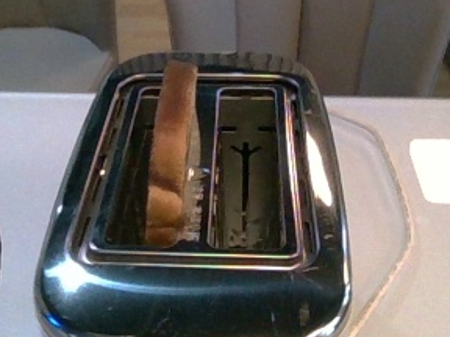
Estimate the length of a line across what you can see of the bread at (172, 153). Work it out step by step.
True size ~ 2.1 cm
Edge pixels: (150, 151), (190, 155)
Size in the image = sqrt((190 - 150)**2 + (155 - 151)**2) = 40 px
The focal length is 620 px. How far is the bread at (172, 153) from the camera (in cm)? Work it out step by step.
Distance from the camera = focal length * true size / size in the image = 620 * 2.1 / 40 = 32.5 cm
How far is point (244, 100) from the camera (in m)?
0.423
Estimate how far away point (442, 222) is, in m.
0.575
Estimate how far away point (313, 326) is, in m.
0.269
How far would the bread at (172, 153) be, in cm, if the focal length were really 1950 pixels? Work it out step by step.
Distance from the camera = focal length * true size / size in the image = 1950 * 2.1 / 40 = 102.4 cm
